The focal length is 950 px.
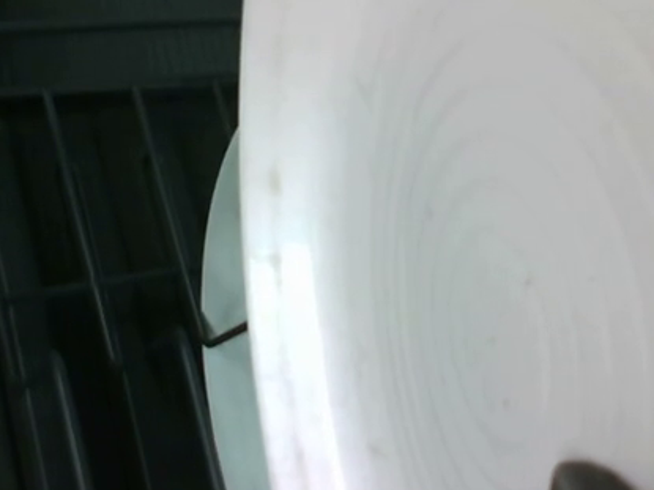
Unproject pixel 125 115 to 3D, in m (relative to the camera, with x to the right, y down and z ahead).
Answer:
(-0.071, -0.046, 0.338)

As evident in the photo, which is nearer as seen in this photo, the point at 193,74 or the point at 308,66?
the point at 308,66

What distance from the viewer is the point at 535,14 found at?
0.139 m

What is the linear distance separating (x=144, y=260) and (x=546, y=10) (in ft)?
0.697

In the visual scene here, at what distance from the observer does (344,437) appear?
0.204m

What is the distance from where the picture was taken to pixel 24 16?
0.345m

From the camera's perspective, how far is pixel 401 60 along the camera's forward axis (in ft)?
0.593

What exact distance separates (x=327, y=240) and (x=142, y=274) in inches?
4.89

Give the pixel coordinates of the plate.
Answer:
(501, 245)

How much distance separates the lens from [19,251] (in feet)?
1.018

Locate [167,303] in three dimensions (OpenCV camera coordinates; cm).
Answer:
(-5.4, 2.0, 32.1)

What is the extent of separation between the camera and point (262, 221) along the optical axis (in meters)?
0.216

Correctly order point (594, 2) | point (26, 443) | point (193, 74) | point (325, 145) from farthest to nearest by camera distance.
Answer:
point (193, 74)
point (26, 443)
point (325, 145)
point (594, 2)

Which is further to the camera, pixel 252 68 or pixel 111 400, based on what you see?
pixel 111 400

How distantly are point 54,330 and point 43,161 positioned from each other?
0.059 meters

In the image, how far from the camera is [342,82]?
19.9 cm

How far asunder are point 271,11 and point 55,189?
0.479 ft

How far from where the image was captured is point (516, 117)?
6.02 inches
